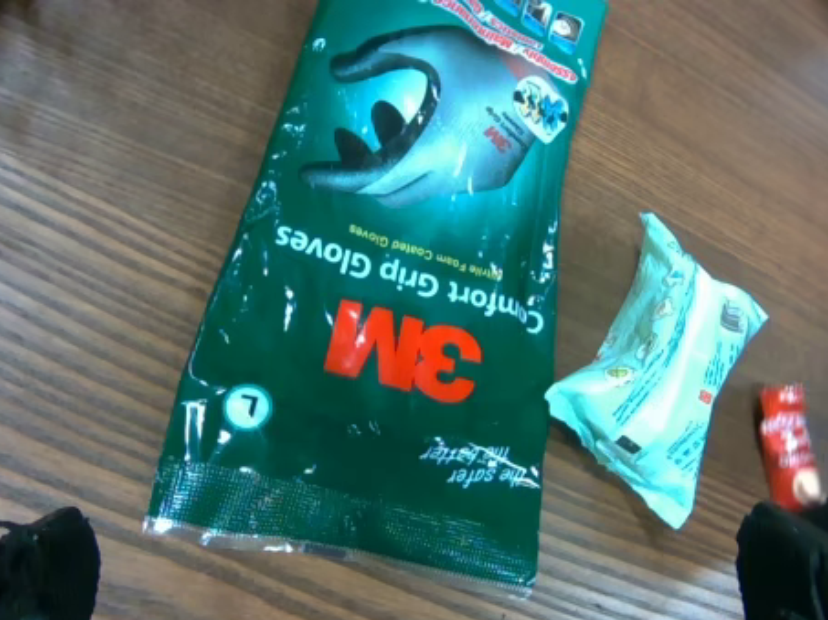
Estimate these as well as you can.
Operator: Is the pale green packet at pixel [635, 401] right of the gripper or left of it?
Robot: right
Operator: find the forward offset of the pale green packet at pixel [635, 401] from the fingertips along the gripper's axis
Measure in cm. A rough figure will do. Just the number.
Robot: 14
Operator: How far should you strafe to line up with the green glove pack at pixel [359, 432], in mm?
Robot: 25 left
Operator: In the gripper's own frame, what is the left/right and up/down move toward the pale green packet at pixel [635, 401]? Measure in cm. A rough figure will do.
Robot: 8 right / 6 down
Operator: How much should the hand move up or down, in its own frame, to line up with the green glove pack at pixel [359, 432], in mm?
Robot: 54 down
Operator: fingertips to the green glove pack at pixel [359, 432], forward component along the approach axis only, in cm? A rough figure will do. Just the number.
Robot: 10
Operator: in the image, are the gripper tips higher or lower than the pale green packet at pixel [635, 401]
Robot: lower
